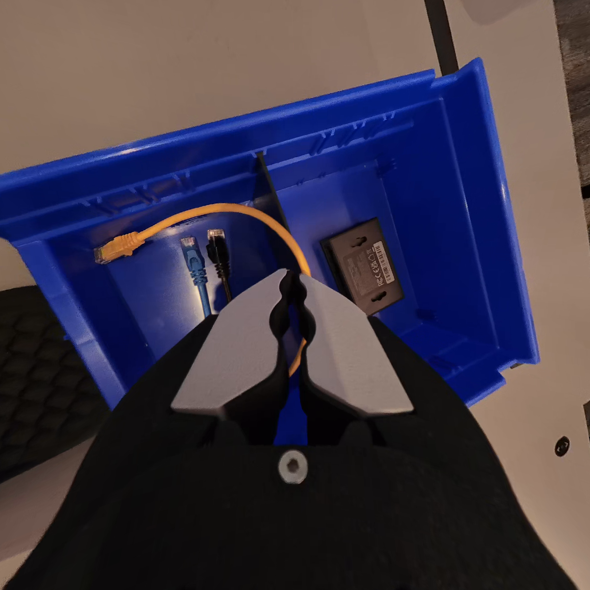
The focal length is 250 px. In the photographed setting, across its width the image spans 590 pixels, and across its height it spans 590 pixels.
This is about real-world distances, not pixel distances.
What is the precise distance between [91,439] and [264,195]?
0.801ft

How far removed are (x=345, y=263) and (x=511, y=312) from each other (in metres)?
0.130

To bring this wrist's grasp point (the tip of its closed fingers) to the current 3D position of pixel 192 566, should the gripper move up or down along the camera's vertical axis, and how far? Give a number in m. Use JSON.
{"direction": "down", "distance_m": 0.051}

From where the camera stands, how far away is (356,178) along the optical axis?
9.54 inches

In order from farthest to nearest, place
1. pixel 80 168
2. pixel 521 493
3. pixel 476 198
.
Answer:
pixel 521 493 → pixel 476 198 → pixel 80 168

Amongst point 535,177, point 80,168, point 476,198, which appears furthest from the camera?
point 535,177

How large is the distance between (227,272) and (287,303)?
0.101m

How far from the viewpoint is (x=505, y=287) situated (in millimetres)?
185

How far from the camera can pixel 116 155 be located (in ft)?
0.355

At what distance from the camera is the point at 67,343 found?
0.180 meters

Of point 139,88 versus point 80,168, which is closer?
point 80,168

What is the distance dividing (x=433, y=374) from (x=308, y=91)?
26.1 cm

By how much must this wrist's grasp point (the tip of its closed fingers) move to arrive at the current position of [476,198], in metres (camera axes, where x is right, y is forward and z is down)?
(0.131, 0.035, -0.059)

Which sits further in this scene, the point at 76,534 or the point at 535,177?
the point at 535,177

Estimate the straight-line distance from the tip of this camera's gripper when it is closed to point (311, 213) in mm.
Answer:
115

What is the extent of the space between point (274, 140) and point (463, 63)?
276 mm

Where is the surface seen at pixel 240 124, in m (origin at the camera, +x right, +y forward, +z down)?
(-0.026, 0.119, -0.082)

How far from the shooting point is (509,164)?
294 millimetres

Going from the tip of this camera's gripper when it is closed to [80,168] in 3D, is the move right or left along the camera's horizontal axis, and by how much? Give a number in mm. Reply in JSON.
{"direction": "left", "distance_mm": 91}

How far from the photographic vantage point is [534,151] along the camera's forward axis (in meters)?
0.301

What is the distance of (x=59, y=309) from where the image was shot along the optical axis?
0.150 metres

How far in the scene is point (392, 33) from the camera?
0.241 metres

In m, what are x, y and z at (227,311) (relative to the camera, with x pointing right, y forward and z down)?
(-0.026, 0.096, 0.006)

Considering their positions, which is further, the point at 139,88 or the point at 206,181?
the point at 139,88

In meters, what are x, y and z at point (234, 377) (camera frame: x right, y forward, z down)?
(-0.017, 0.070, 0.024)

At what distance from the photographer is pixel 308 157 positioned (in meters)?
0.179
